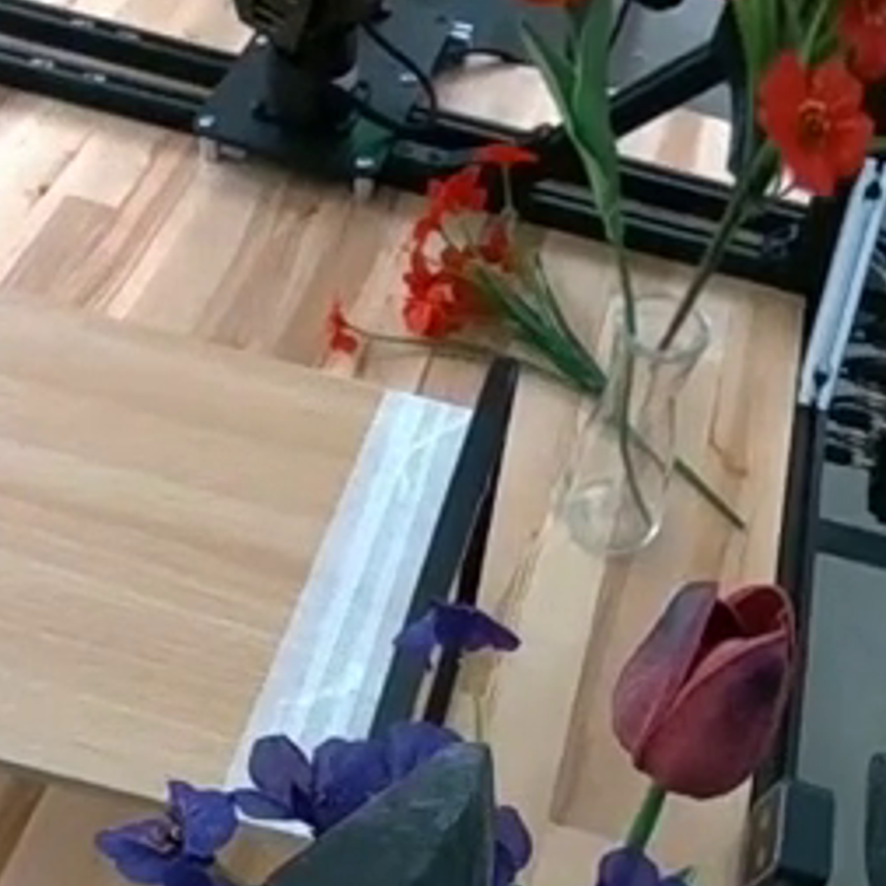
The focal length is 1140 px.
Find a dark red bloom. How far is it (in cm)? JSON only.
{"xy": [705, 677], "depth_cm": 22.6}
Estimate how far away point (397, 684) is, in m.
0.373
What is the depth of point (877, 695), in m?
1.682
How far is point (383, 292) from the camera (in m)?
0.713
